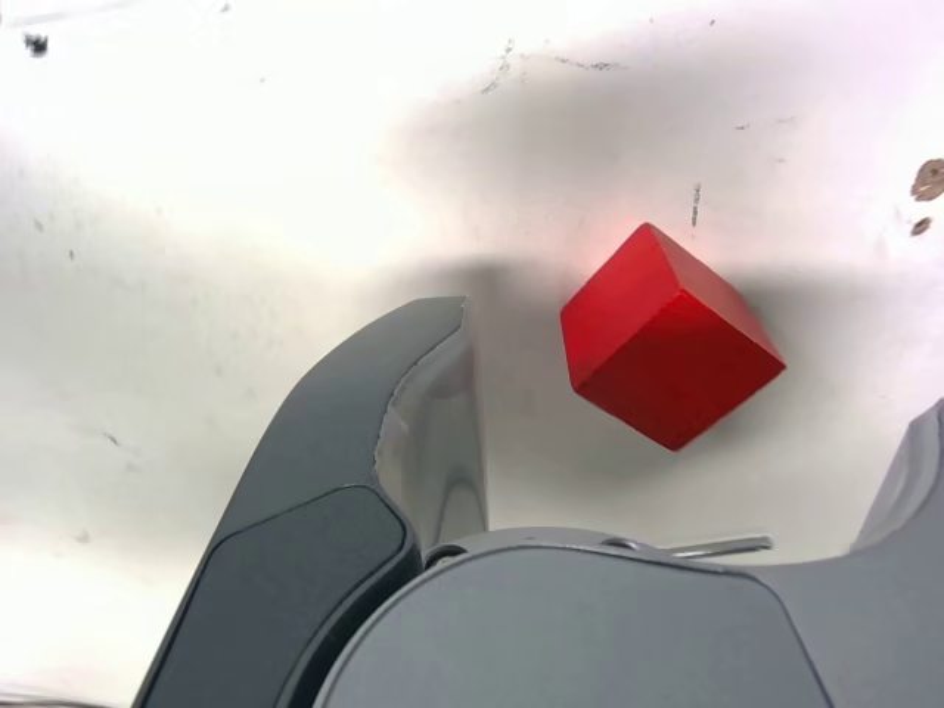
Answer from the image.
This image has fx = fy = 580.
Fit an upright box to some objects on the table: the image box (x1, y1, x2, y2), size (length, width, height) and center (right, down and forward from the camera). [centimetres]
- red cube: [560, 224, 785, 450]; [3.8, 3.4, 4.9]; [5.0, -0.9, 15.7] cm

